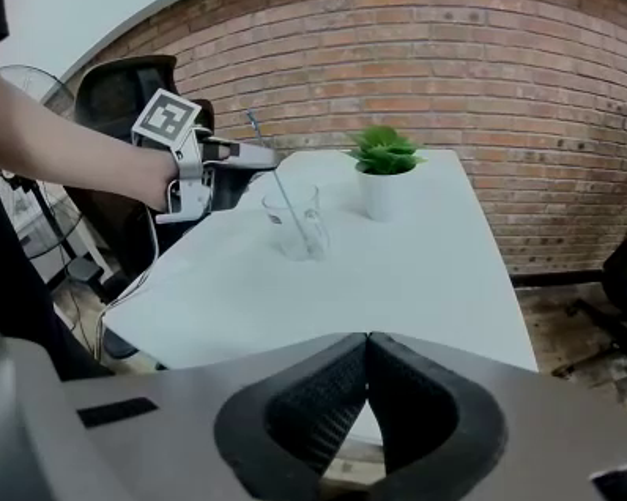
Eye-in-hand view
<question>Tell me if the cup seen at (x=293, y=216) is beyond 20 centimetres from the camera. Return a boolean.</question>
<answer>True</answer>
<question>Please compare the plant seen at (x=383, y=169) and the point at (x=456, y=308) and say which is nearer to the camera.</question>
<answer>point at (x=456, y=308)</answer>
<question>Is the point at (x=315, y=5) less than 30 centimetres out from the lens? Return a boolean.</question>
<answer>False</answer>
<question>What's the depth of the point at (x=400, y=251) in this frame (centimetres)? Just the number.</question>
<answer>35.2</answer>
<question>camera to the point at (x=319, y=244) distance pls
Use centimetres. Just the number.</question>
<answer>36.0</answer>
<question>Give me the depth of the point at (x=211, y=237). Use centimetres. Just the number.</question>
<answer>49.2</answer>
